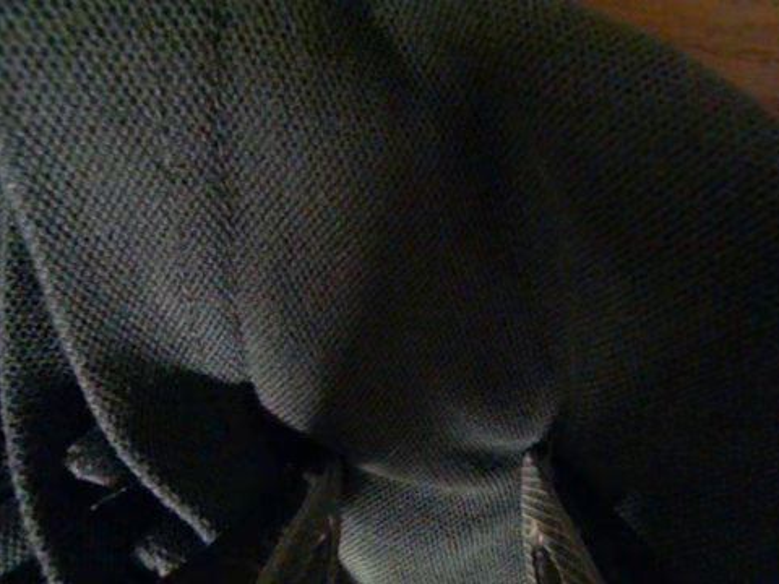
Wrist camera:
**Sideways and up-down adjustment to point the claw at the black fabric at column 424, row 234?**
left: 1 mm, up: 47 mm

